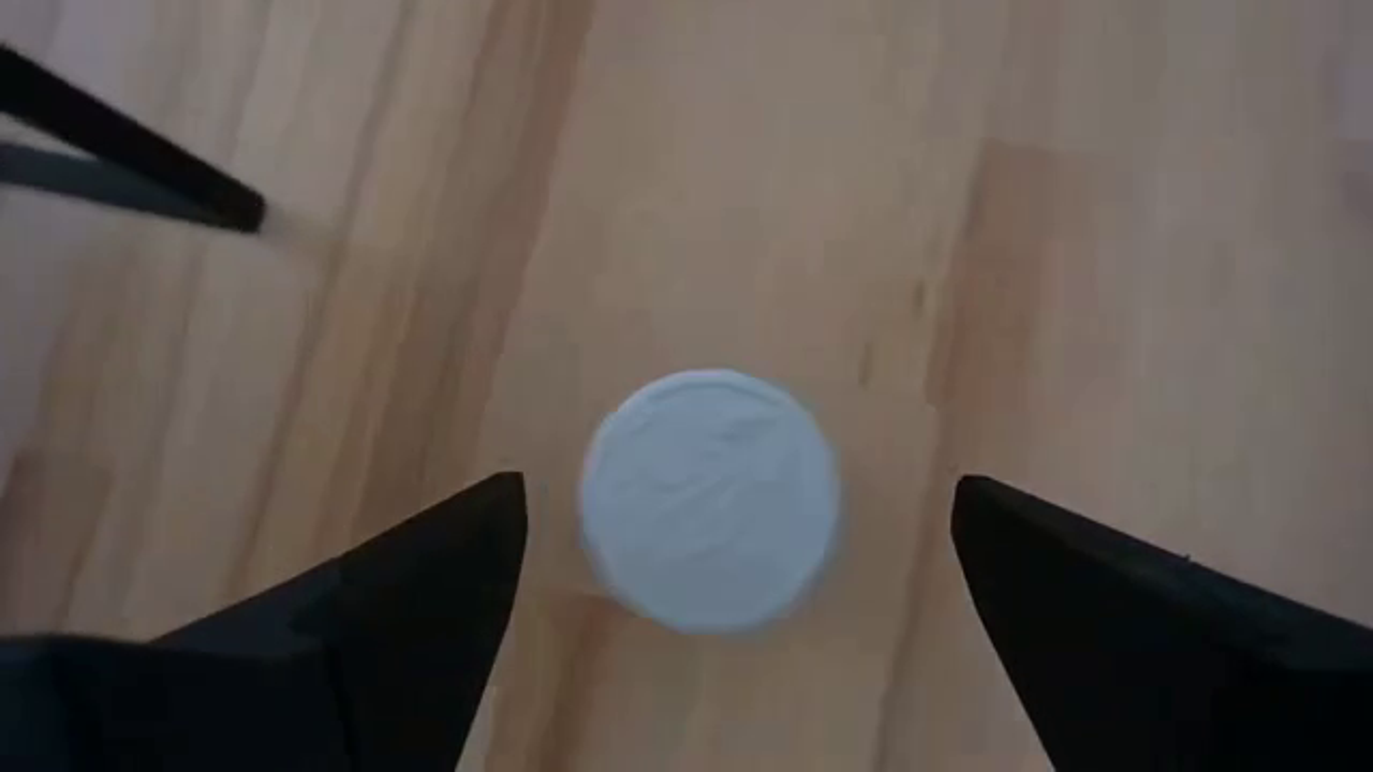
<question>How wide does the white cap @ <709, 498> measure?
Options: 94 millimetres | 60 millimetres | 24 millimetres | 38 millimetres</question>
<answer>38 millimetres</answer>
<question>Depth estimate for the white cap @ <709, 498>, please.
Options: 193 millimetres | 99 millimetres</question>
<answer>99 millimetres</answer>
